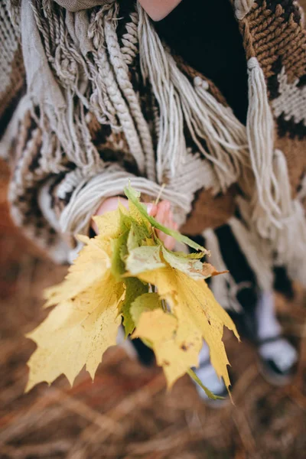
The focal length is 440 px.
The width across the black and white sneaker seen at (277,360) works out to 8.3cm.
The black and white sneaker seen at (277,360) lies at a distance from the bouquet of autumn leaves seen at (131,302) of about 61.2cm.
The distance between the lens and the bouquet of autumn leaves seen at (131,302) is 41.9cm.
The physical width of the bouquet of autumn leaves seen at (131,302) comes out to 18.9cm.
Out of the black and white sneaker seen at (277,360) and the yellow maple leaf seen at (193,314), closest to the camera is the yellow maple leaf.
